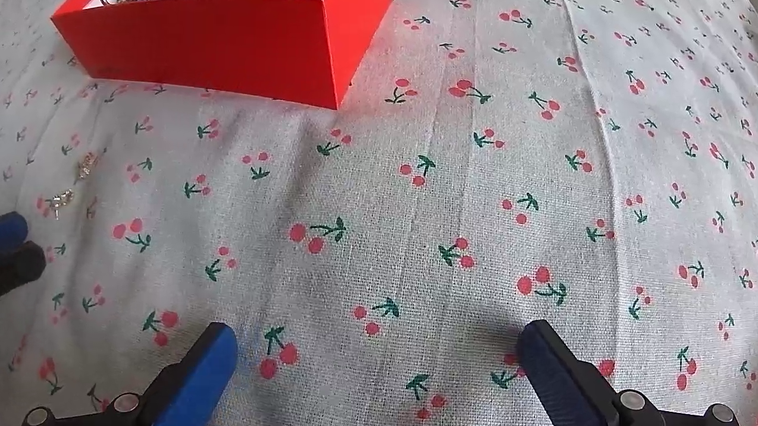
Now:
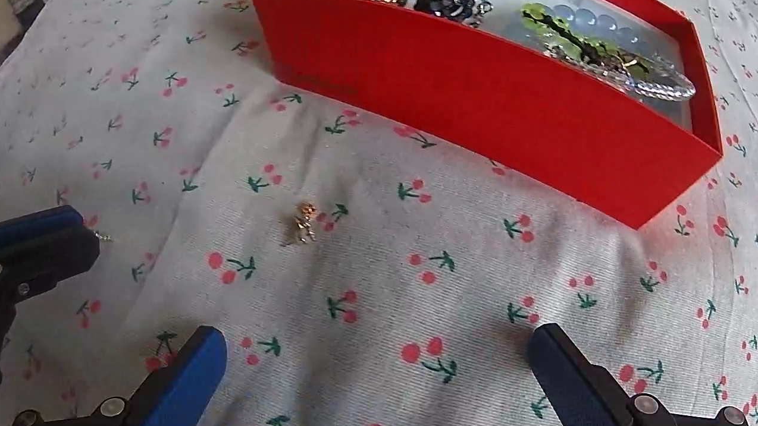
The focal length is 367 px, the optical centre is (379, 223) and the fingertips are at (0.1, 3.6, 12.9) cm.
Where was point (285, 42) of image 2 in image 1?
[82, 50]
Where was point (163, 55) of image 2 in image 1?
[27, 79]
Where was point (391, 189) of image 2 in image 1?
[131, 129]
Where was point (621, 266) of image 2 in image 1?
[300, 140]
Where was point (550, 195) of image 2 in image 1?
[244, 100]
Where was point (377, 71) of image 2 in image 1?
[126, 51]
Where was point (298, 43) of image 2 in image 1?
[86, 47]
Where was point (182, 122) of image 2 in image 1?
[32, 121]
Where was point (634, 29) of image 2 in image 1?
out of view
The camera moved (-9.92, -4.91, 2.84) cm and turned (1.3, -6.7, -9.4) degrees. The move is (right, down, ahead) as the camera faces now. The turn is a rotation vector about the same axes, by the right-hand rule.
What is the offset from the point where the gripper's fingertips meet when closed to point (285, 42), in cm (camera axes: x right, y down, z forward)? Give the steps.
In image 1: (82, 50)
Lens distortion: too large to triangulate
Depth ≈ 13.4 cm
Right of the camera ≈ -3.8 cm
Down from the camera ≈ -7.5 cm
Offset = (right, down, depth) - fingertips = (-3.8, -7.5, 13.4) - (0.1, 3.6, 12.9) = (-3.9, -11.1, 0.5) cm
Would the fingertips close on that exact spot? no
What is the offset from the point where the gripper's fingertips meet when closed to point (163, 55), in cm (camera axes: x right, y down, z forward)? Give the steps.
In image 1: (27, 79)
Lens distortion: too large to triangulate
Depth ≈ 16.5 cm
Right of the camera ≈ -12.2 cm
Down from the camera ≈ -9.5 cm
Offset = (right, down, depth) - fingertips = (-12.2, -9.5, 16.5) - (0.1, 3.6, 12.9) = (-12.3, -13.1, 3.6) cm
Would the fingertips close on that exact spot? no
